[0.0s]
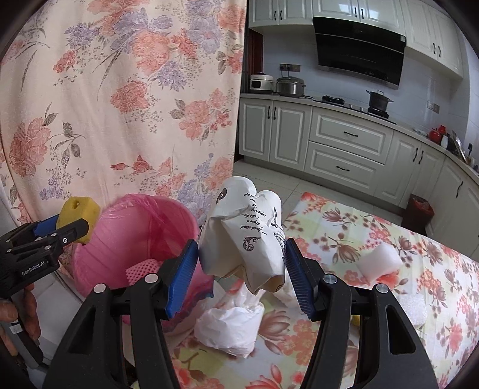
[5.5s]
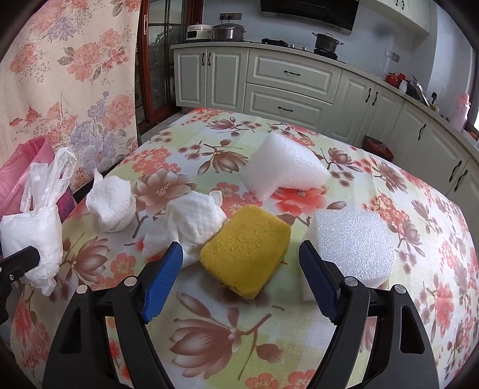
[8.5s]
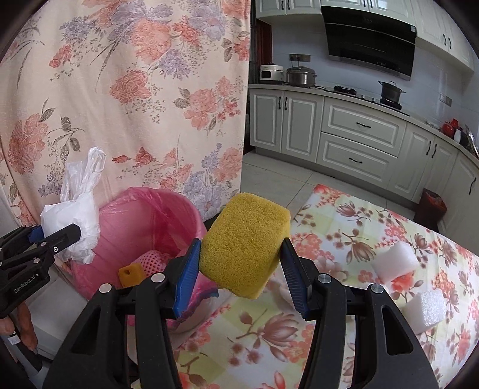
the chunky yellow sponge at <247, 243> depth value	11 centimeters
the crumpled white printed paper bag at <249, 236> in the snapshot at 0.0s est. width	5 centimeters
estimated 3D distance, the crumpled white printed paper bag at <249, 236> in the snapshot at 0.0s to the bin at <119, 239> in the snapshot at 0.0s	37 centimeters
